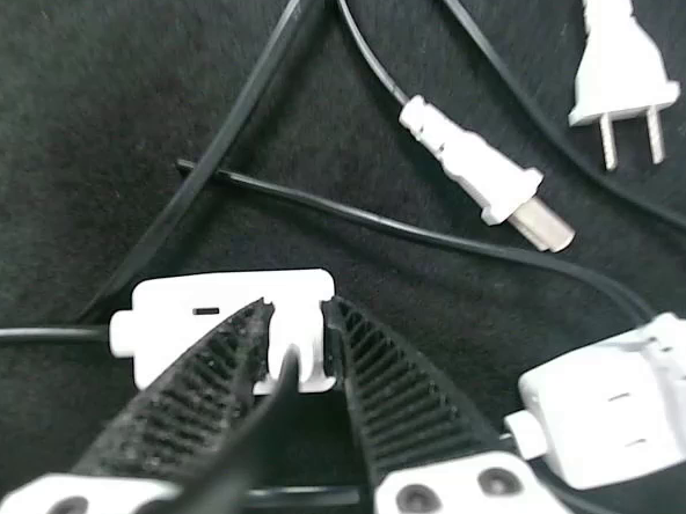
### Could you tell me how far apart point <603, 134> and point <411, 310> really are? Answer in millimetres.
~71 mm

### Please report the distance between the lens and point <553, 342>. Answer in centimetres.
~15.0 cm

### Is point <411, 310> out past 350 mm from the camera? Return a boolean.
false

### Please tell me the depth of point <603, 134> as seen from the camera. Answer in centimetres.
~14.4 cm

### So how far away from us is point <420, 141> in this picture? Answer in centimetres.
~14.9 cm

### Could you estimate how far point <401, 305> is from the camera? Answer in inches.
~5.9 in

